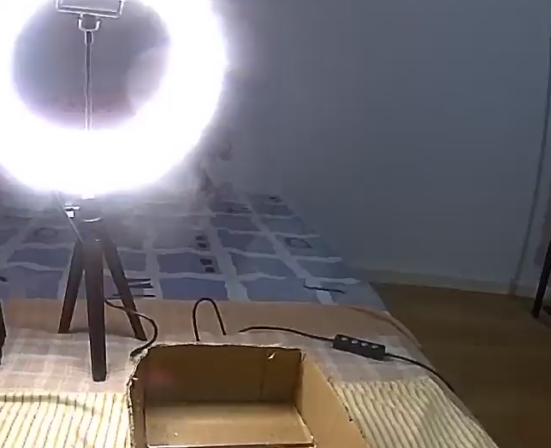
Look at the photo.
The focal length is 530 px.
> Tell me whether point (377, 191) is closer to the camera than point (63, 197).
No.
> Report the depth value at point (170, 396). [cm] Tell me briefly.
The z-distance from the camera to point (170, 396) is 49.1cm.
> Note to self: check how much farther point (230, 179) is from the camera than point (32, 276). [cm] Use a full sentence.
Point (230, 179) is more remote from the camera than point (32, 276) by 103.5cm.
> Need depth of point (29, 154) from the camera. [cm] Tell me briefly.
The camera depth at point (29, 154) is 51.6cm.
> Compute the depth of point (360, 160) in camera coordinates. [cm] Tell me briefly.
The distance between the lens and point (360, 160) is 197.2cm.
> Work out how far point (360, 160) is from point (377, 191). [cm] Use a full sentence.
A straight line from point (360, 160) to point (377, 191) would be 13.7cm long.
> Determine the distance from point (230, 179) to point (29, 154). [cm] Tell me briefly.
From point (230, 179) to point (29, 154) it is 136.5cm.
